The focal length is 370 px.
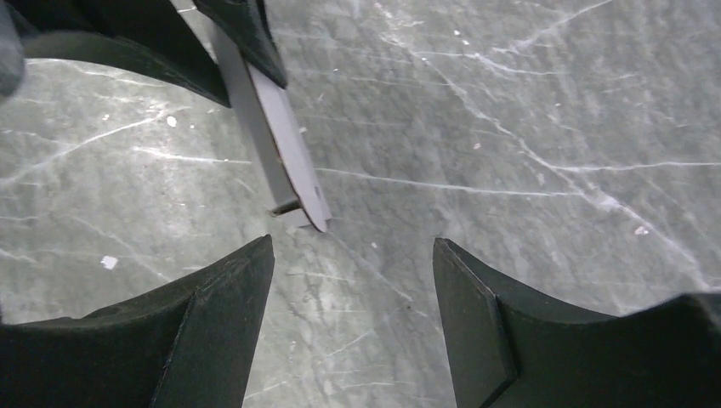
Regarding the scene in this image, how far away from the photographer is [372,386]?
0.825 ft

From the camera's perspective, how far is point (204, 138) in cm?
26.7

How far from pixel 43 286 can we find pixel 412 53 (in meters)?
0.309

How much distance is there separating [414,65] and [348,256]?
6.07 inches

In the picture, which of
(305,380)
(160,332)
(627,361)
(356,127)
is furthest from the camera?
(356,127)

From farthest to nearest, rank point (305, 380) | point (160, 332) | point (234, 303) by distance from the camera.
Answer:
point (305, 380) → point (234, 303) → point (160, 332)

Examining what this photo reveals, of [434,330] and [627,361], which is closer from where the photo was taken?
[627,361]

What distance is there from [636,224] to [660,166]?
0.053 meters

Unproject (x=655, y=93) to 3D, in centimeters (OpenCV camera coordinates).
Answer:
(23.3, -8.8, 29.6)

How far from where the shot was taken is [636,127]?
29.0 cm

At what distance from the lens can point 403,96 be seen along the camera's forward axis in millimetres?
281

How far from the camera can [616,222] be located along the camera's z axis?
10.97 inches

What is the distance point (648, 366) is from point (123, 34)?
6.24 inches

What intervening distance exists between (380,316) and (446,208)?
0.091 m

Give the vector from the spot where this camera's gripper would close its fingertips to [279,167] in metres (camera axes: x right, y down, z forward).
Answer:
(-0.037, -0.036, 0.032)

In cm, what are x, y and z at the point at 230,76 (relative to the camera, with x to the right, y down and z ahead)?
(-6.9, -6.3, 18.6)

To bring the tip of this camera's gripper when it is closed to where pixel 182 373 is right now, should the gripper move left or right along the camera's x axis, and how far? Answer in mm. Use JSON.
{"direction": "left", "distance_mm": 33}

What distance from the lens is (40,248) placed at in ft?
0.817

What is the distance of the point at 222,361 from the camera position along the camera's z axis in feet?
0.320

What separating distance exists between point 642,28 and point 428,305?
0.948 ft

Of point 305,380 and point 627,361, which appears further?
point 305,380

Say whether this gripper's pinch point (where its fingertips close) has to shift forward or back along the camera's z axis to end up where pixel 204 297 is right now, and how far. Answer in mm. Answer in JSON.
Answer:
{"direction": "back", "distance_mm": 61}

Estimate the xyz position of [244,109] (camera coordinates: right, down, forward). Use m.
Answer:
(-0.061, -0.047, 0.184)

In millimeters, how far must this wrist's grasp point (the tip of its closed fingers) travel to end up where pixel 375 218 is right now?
119

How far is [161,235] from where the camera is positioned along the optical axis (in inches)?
10.06

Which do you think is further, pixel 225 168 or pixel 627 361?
pixel 225 168

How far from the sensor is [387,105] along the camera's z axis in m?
0.279
